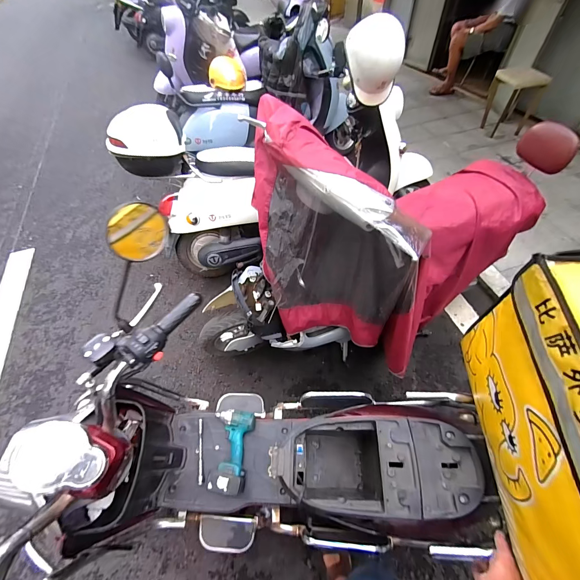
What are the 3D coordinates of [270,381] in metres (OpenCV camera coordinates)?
(-0.097, 0.459, 1.478)

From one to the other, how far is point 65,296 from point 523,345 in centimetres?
215.4

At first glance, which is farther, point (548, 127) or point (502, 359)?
point (548, 127)

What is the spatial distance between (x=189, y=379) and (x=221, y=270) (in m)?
0.686

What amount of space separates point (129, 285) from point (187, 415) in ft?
3.679

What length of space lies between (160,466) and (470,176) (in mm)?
1519

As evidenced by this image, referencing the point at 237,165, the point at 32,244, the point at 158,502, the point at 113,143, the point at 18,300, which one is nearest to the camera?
the point at 158,502

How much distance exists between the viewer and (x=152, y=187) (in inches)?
95.67

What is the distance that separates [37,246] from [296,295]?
2026mm

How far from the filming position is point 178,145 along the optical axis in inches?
51.80

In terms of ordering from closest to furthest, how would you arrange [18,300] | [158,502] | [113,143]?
[158,502] < [113,143] < [18,300]

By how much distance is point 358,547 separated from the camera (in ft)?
2.677

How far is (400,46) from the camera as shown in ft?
3.386

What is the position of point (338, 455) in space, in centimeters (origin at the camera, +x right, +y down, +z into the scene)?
(16.4, 55.5, 99.4)

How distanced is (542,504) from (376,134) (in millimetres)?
1511

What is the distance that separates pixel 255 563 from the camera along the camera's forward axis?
3.515 feet

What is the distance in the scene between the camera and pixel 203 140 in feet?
6.406

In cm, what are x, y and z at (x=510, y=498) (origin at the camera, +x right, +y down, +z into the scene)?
(40.5, 38.3, 54.4)

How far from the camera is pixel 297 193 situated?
0.853 m

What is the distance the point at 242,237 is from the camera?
1.721 m

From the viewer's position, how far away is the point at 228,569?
106.5 cm

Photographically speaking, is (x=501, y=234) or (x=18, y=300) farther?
(x=18, y=300)

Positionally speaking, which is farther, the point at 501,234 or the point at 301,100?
the point at 301,100
